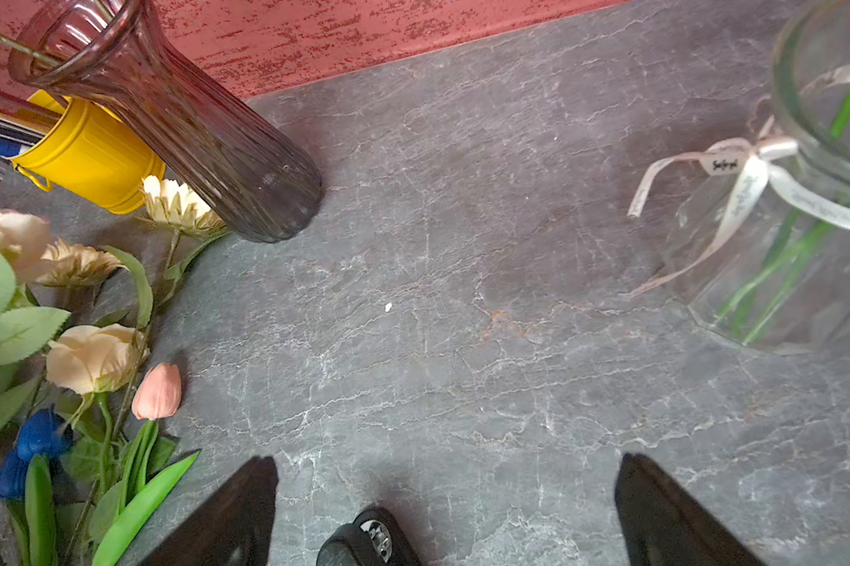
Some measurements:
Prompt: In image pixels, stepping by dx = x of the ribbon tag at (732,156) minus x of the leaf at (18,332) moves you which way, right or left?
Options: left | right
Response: right

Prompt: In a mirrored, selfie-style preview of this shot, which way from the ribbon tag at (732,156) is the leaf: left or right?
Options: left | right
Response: right

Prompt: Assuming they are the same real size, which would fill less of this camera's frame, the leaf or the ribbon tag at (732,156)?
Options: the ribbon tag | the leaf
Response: the leaf

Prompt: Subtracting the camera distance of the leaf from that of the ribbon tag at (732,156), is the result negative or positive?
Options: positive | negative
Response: negative

